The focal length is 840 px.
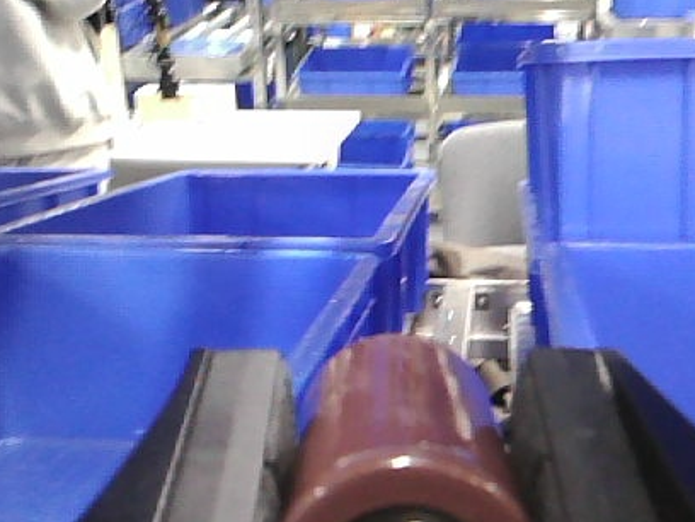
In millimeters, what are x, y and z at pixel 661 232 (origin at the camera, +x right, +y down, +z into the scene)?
(221, -19, 585)

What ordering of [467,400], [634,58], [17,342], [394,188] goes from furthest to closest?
[394,188] > [17,342] > [634,58] > [467,400]

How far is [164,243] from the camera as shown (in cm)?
66.2

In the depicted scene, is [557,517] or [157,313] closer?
[557,517]

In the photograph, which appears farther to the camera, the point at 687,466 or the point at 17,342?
the point at 17,342

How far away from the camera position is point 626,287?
0.567 metres

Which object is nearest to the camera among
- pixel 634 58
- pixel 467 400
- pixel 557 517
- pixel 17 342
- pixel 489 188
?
pixel 557 517

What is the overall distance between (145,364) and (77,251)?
0.099 m

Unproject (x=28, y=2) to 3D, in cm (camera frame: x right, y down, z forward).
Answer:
(-60.0, -48.8, 160.8)

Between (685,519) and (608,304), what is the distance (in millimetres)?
510

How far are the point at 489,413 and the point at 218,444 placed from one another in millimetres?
42

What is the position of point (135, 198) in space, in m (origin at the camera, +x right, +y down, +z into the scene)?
(-0.240, -0.072, 0.979)

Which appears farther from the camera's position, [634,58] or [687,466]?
[634,58]

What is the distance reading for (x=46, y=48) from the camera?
64.48 inches

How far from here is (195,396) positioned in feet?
0.357

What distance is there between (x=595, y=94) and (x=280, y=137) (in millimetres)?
1507

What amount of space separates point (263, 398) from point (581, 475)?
3.9 centimetres

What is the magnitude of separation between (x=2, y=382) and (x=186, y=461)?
636 mm

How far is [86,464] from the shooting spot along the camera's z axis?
65.1cm

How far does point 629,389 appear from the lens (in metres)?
0.109

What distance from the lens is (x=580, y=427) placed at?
101mm

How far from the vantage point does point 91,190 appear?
3.717 ft

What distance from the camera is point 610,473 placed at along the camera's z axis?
0.307ft
